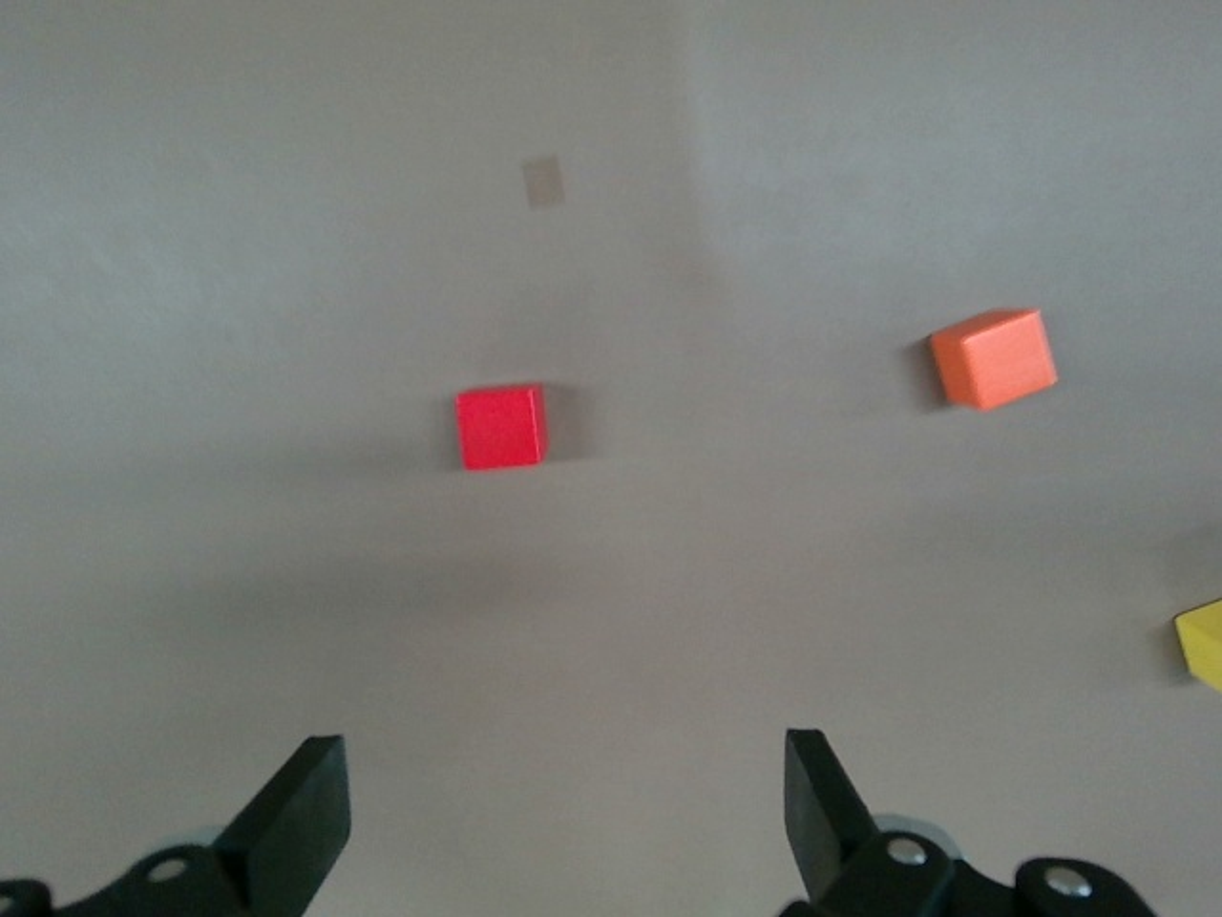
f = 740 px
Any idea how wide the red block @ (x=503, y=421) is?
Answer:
5.5 cm.
